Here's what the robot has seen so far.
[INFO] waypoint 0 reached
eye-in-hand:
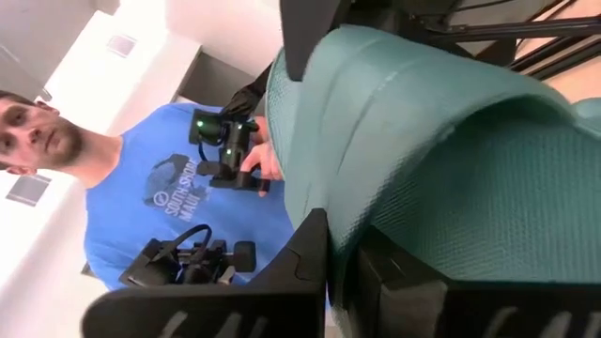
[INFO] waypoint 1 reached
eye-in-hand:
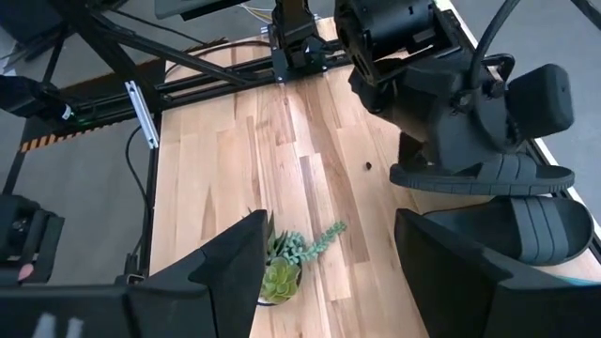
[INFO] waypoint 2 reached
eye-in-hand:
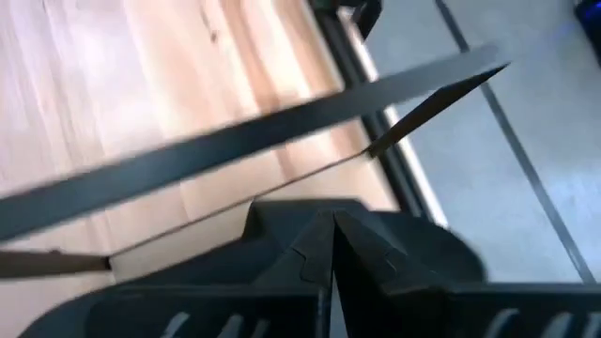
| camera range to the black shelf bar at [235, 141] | 9.4 cm |
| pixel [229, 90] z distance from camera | 28.7 cm |
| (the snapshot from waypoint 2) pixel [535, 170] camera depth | 153.5 cm |
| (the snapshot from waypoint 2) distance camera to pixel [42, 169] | 22.8 cm |
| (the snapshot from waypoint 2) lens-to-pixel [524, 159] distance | 153.7 cm |
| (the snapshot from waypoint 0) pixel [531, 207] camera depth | 11.1 cm |
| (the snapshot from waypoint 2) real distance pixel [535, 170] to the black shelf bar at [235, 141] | 187.2 cm |
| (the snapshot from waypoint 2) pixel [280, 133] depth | 9.9 cm |
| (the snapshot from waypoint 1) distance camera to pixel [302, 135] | 65.6 cm |
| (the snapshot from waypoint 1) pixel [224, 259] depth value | 6.8 cm |
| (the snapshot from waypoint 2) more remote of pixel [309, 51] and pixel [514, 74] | pixel [514, 74] |
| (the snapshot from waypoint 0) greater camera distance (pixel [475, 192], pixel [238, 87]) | pixel [238, 87] |
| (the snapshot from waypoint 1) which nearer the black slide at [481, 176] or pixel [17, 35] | the black slide at [481, 176] |
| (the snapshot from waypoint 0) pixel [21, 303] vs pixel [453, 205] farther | pixel [21, 303] |
